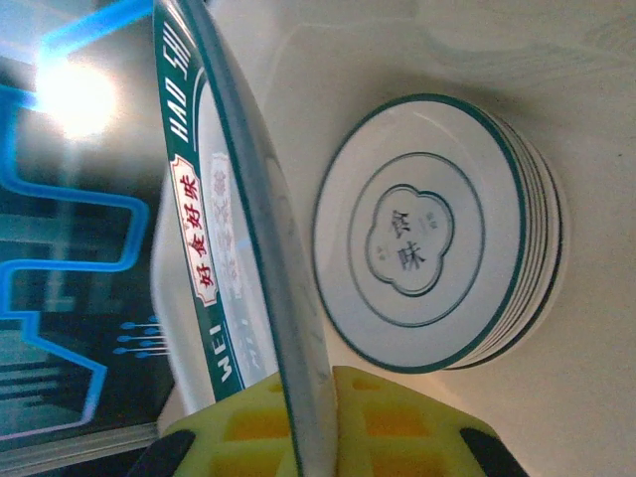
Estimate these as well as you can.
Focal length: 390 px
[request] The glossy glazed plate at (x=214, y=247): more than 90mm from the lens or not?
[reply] yes
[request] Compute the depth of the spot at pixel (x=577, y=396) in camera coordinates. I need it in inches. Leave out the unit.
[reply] 8.5
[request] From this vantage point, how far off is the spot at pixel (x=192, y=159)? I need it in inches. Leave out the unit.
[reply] 6.6
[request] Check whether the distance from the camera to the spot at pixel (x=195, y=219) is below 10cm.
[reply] no
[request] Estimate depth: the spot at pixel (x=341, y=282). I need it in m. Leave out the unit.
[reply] 0.315
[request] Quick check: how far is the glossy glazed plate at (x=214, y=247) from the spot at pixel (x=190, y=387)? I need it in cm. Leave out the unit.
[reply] 9.3
